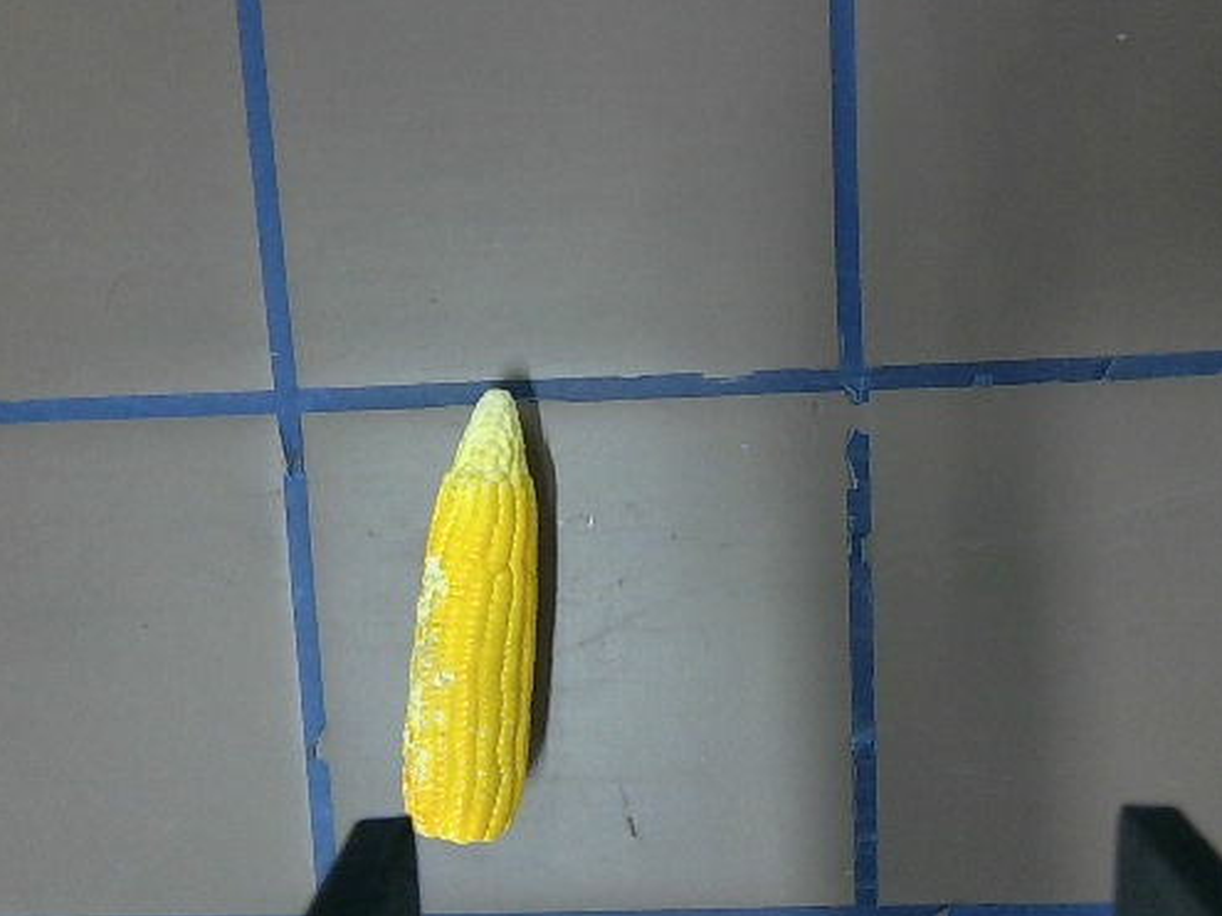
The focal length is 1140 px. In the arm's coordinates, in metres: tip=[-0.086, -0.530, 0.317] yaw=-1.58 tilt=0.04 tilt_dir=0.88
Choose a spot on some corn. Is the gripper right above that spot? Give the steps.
Corn: pixel (475, 633)
Spot straight below the gripper: (729, 498)
Error right in the picture ≈ -0.101 m
Error up in the picture ≈ -0.046 m
Picture right, in the arm's axes = (cos(yaw), sin(yaw)) = (cos(-1.58), sin(-1.58)) = (-0.009, -1.000)
Picture up, in the arm's axes = (-sin(yaw), cos(yaw)) = (1.000, -0.009)
Move = error right × picture right + error up × picture up = -0.101 × (-0.009, -1.000) + (-0.046) × (1.000, -0.009) = (-0.045, 0.101) m
New position = tip + move = (-0.086, -0.530) + (-0.045, 0.101) = (-0.131, -0.429) m
Distance to move = √((-0.045)² + 0.101²) = 0.111 m
Lined up (within 0.02 m)? 0.111 ≥ 0.02, so no
